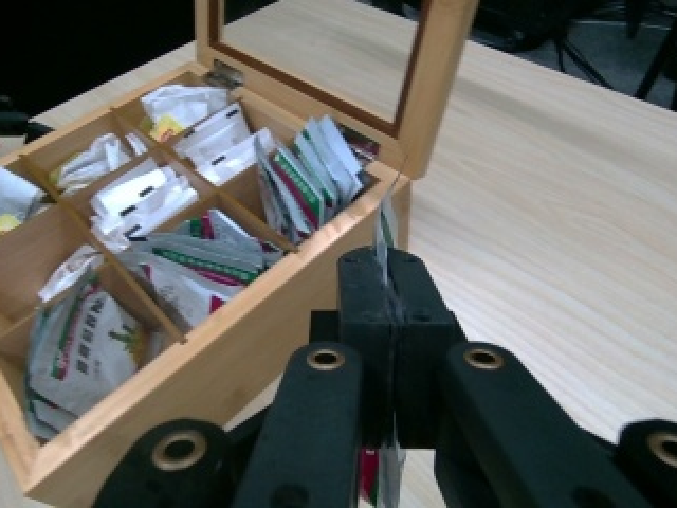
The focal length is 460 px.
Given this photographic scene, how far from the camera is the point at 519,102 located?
43.0 cm

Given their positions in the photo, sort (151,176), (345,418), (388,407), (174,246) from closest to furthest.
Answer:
(345,418), (388,407), (174,246), (151,176)

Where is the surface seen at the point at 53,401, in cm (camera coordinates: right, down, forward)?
(-12.2, 6.3, 19.5)

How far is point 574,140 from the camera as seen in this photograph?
389 millimetres

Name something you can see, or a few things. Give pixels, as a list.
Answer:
- tea sachet (386, 248)

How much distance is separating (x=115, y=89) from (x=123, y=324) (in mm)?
361

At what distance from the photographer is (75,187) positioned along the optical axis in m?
0.318

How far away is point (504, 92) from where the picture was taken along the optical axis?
0.442m

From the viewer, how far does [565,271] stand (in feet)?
1.001

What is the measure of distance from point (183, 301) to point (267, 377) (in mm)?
65

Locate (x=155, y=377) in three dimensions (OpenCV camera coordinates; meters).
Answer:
(-0.080, 0.054, 0.199)

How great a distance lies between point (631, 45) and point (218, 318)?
1843 millimetres

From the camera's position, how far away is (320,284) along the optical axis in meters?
0.253

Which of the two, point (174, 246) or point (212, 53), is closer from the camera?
point (174, 246)

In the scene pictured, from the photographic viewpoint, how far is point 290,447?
2.11 inches

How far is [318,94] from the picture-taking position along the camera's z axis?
0.996ft

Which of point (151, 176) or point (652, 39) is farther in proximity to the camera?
point (652, 39)
